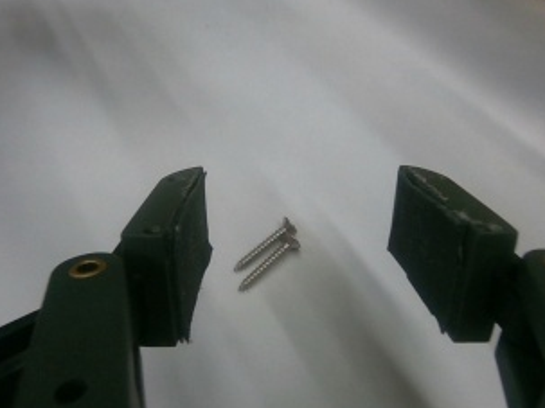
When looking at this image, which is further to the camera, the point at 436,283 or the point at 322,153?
the point at 322,153

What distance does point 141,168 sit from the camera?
0.516 feet

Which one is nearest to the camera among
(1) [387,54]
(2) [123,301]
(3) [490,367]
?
(2) [123,301]

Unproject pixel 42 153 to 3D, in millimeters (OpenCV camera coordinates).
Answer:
(-99, -22, 167)

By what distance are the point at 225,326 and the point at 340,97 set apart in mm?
106

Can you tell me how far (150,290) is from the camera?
0.243ft

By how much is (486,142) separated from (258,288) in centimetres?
10.2

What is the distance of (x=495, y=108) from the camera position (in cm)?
15.7

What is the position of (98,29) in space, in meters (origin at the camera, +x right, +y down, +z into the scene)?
(-0.095, -0.095, 0.214)

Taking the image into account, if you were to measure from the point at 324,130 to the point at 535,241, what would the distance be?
8.4cm

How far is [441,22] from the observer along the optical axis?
191 millimetres

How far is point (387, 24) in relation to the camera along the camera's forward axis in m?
0.194

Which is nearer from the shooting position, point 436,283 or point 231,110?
point 436,283

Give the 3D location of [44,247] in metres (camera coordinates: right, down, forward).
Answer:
(-0.083, 0.016, 0.141)

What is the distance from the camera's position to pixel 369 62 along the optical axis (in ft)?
0.590

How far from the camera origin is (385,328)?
114mm

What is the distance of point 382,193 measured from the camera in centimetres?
14.0

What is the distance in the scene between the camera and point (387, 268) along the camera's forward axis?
4.90 inches

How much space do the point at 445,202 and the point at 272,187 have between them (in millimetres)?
76

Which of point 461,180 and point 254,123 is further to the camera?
point 254,123

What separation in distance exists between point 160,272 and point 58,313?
1.8 cm

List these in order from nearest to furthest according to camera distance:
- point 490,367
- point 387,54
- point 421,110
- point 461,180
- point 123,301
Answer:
1. point 123,301
2. point 490,367
3. point 461,180
4. point 421,110
5. point 387,54

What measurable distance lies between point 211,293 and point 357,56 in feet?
0.419
